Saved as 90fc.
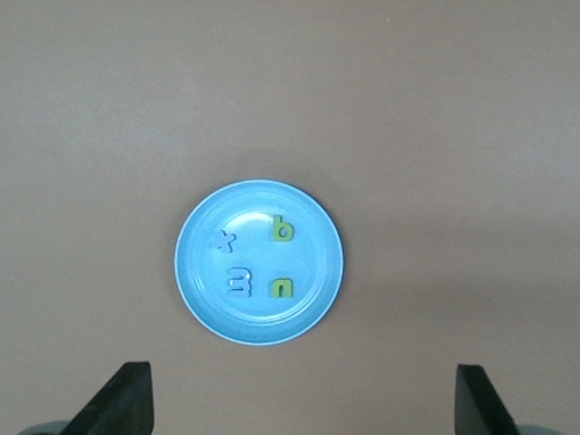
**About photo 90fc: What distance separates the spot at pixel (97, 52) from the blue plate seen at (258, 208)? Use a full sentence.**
The actual distance between the spot at pixel (97, 52) and the blue plate seen at (258, 208) is close to 26.8cm.

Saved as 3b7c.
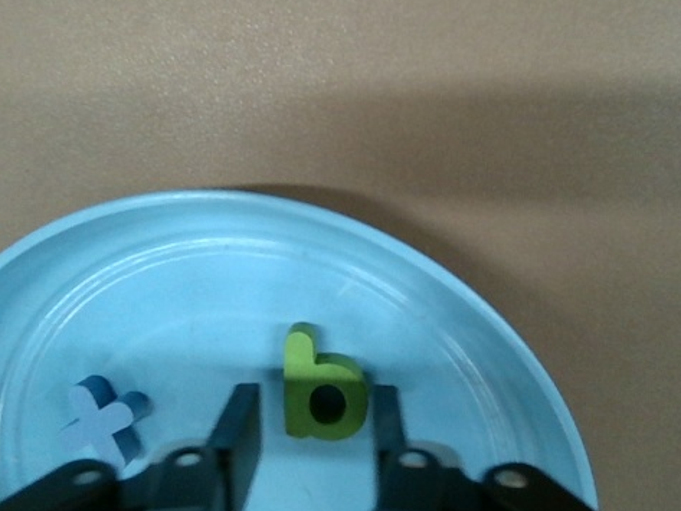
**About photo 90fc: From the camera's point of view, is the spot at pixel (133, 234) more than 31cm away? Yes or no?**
yes

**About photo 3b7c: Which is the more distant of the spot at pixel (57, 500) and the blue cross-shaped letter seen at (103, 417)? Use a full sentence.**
Given the spot at pixel (57, 500) and the blue cross-shaped letter seen at (103, 417), the farther one from the lens is the blue cross-shaped letter seen at (103, 417).

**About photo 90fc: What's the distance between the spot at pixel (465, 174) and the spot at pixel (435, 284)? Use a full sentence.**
The distance of the spot at pixel (465, 174) from the spot at pixel (435, 284) is about 14.4cm.

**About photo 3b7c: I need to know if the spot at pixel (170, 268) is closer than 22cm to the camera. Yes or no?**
yes

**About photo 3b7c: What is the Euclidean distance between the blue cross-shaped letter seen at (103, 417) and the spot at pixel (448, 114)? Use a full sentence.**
The distance separating the blue cross-shaped letter seen at (103, 417) and the spot at pixel (448, 114) is roughly 13.7cm.

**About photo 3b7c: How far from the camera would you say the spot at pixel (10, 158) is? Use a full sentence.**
Seen from the camera, the spot at pixel (10, 158) lies at a depth of 16.8cm.

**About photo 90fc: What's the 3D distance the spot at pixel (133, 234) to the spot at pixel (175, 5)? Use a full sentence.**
Taking depth into account, the spot at pixel (133, 234) and the spot at pixel (175, 5) are 28.1cm apart.

